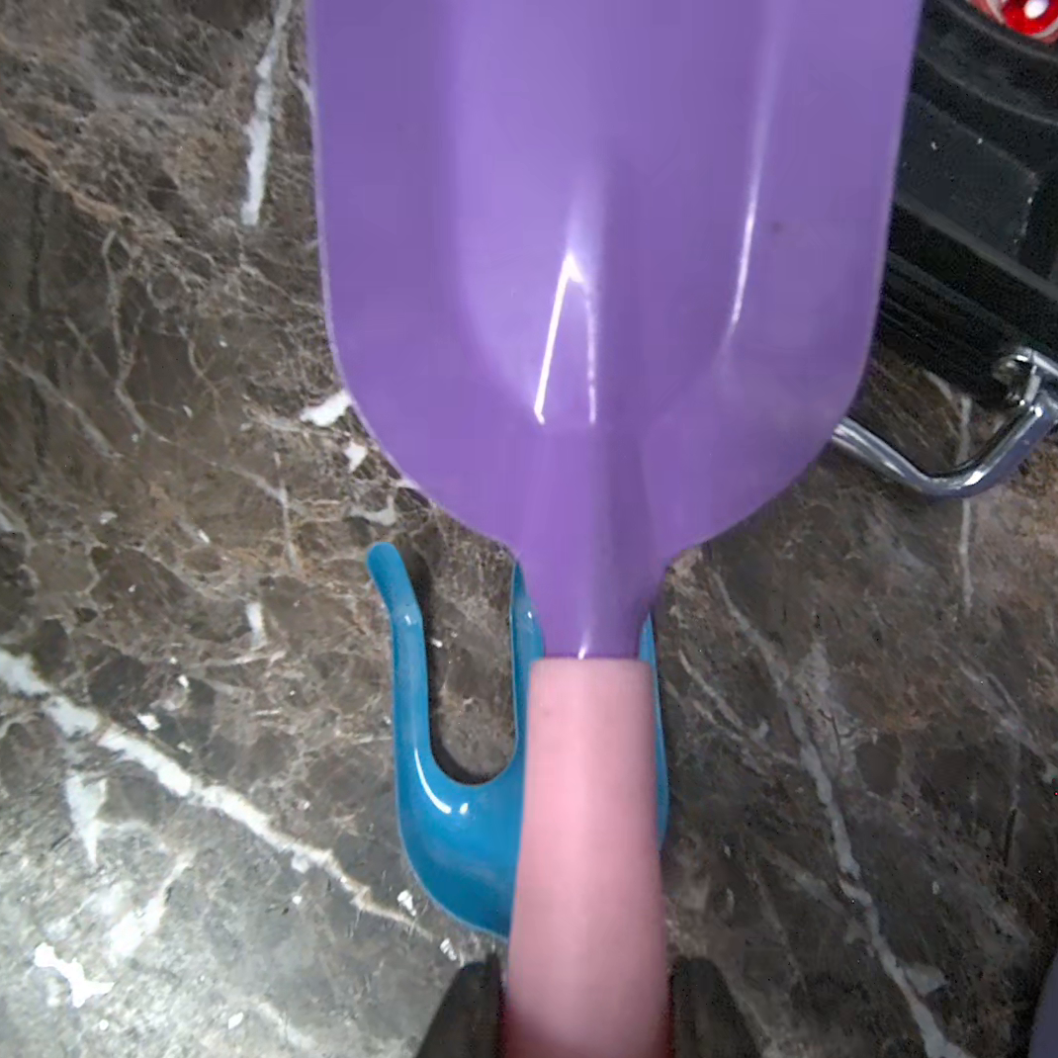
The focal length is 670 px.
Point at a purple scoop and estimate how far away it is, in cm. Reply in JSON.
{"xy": [602, 179], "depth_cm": 8.8}
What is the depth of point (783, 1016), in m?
0.186
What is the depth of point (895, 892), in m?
0.198
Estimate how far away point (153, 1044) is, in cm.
15.6
